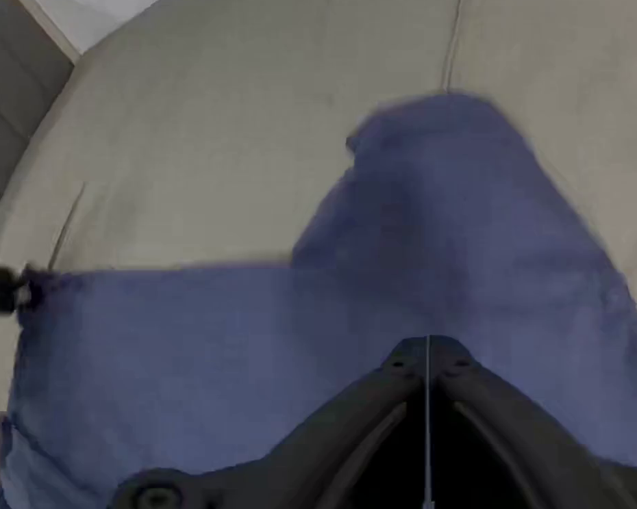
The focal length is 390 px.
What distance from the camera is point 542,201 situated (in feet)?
0.67

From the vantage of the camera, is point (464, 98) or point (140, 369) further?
point (140, 369)

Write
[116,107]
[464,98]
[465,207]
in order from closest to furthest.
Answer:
[465,207] < [464,98] < [116,107]

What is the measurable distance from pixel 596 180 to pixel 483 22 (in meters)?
0.20

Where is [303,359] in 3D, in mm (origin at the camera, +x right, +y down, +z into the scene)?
(-11, 66, 246)

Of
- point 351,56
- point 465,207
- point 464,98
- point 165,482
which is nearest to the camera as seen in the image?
point 165,482

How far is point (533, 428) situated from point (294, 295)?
21.0 cm

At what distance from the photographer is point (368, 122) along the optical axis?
297 mm

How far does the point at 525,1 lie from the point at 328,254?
303 mm

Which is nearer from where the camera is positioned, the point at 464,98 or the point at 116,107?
the point at 464,98

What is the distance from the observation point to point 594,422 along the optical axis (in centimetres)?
15.3

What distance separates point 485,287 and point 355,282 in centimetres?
8.1

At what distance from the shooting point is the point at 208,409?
0.877 ft

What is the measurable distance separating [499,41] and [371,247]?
0.21 metres

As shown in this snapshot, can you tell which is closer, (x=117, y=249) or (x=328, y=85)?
(x=328, y=85)

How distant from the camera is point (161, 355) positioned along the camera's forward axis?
30.7cm

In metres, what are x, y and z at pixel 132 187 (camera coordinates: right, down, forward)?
(-0.221, -0.067, 0.429)

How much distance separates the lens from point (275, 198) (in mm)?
311

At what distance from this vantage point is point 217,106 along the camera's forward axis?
41.4 cm

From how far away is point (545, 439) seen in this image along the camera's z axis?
0.06m

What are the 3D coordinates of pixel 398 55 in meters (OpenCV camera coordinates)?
(0.068, -0.181, 0.317)

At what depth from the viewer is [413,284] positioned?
22.7 centimetres

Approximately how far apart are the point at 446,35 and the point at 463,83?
0.235 ft
